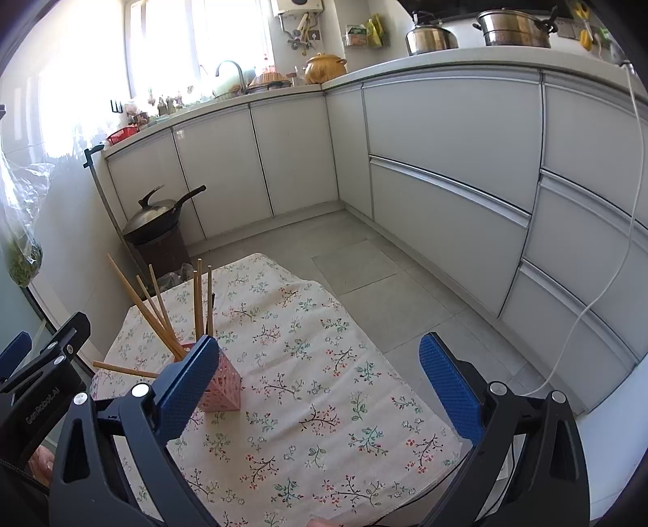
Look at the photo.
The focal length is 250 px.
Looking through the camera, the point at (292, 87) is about 101.4 cm away.
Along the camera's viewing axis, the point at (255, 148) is 113.7 cm out.
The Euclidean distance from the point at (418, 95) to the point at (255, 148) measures 85.1 cm.
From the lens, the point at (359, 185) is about 116.5 cm away.
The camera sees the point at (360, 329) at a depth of 44.6 cm.
